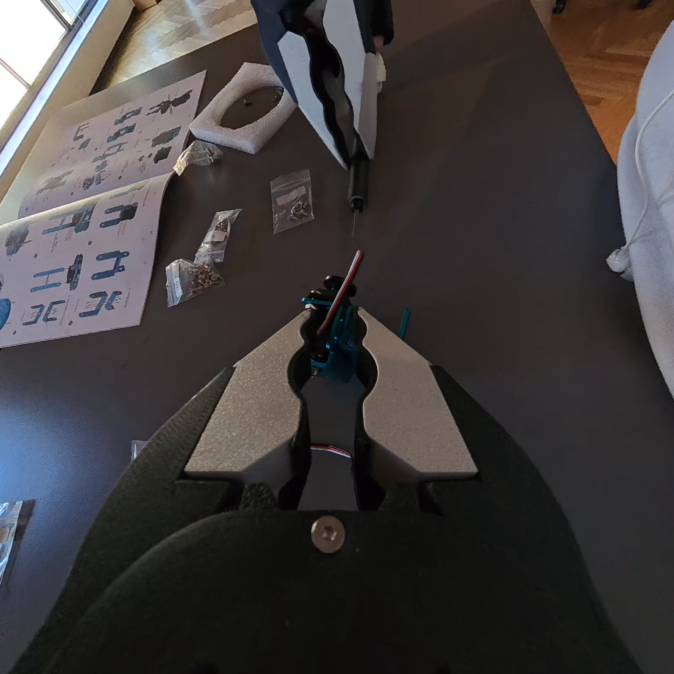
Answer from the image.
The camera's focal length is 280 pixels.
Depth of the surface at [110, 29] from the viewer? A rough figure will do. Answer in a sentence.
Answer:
In this image, the depth of the surface at [110, 29] is roughly 12 ft.
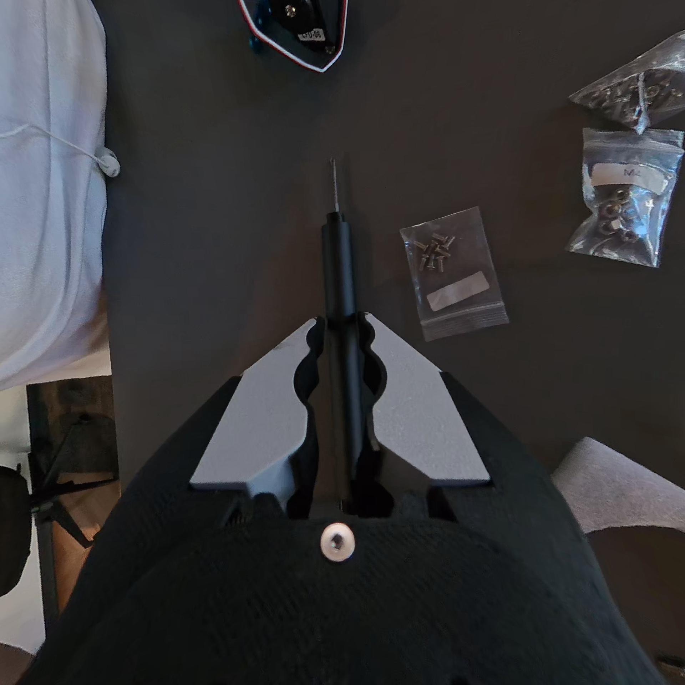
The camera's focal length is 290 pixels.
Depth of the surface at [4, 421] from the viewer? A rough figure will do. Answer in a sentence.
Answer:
In this image, the depth of the surface at [4, 421] is roughly 5 ft.
